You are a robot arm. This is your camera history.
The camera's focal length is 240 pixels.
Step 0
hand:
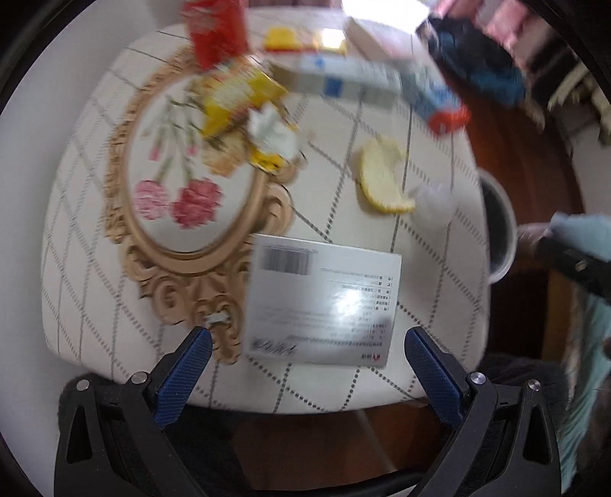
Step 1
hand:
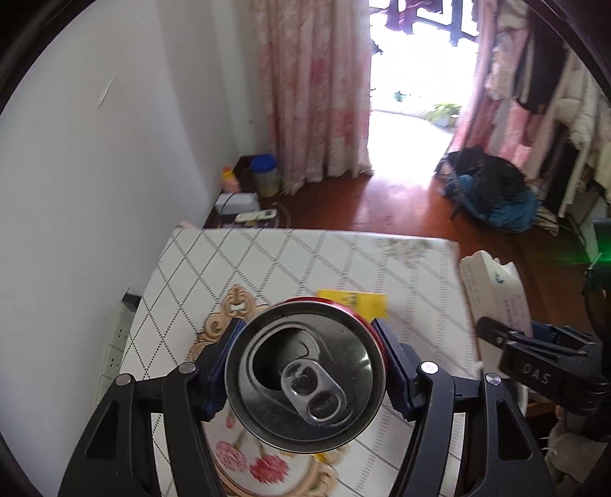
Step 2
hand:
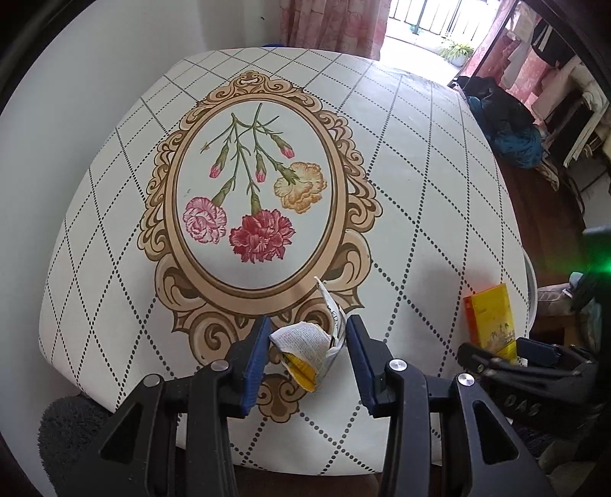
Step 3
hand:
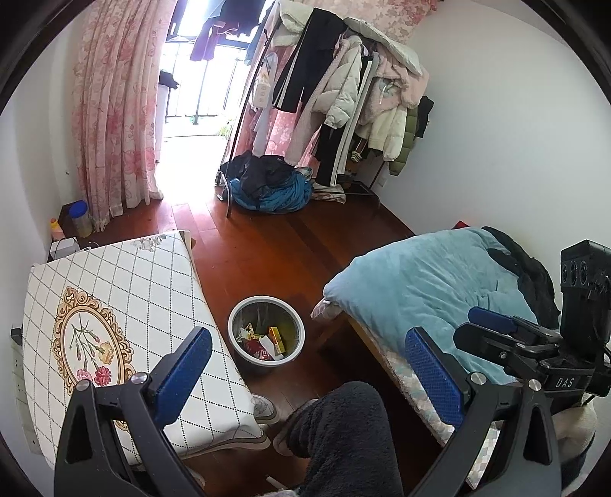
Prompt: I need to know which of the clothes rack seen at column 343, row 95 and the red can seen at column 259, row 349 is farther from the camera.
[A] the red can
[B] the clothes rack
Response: [B]

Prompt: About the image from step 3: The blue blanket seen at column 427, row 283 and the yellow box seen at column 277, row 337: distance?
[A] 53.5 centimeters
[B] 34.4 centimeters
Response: [A]

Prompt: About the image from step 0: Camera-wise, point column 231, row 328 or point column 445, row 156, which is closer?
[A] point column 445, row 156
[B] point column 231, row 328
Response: [B]

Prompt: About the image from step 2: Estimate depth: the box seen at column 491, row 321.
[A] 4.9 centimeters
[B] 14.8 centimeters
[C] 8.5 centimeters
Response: [B]

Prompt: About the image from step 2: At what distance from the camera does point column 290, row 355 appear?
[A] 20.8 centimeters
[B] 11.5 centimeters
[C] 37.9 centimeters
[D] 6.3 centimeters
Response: [B]

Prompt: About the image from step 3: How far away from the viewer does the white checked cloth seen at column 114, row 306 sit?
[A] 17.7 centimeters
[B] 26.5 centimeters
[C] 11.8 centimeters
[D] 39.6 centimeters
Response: [D]

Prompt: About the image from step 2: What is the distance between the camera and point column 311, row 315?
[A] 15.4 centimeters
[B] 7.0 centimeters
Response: [A]

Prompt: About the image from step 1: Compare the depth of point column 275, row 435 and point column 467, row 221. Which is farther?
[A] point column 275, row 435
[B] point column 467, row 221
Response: [B]

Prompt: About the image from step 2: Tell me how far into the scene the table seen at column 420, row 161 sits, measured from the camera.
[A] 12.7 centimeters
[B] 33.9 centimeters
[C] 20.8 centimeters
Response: [C]

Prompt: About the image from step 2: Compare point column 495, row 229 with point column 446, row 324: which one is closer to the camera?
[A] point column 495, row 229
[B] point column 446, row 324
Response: [B]

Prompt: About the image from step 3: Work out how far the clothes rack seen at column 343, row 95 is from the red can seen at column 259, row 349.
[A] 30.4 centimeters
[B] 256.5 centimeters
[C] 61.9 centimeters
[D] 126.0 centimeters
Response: [D]

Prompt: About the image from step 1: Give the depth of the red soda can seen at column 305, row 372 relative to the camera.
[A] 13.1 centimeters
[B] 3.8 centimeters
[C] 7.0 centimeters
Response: [C]

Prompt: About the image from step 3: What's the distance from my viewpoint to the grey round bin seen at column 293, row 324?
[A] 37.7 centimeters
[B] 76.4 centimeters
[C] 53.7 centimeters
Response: [B]

